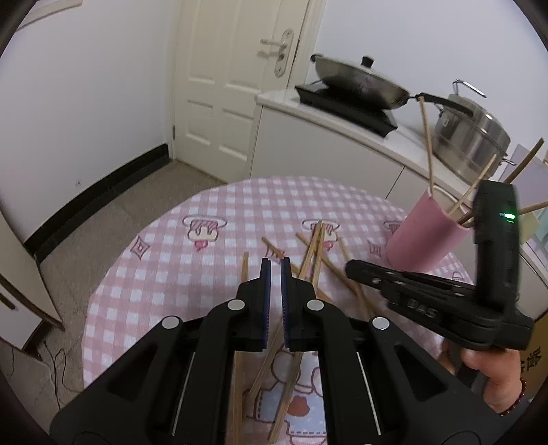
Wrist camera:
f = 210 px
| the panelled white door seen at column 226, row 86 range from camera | 100 centimeters |
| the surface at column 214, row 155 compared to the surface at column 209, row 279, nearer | the surface at column 209, row 279 |
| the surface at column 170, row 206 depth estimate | 117 centimeters |
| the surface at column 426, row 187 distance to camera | 41 centimeters |
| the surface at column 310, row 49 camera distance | 71 centimeters |
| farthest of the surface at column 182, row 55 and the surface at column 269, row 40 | the surface at column 182, row 55 |
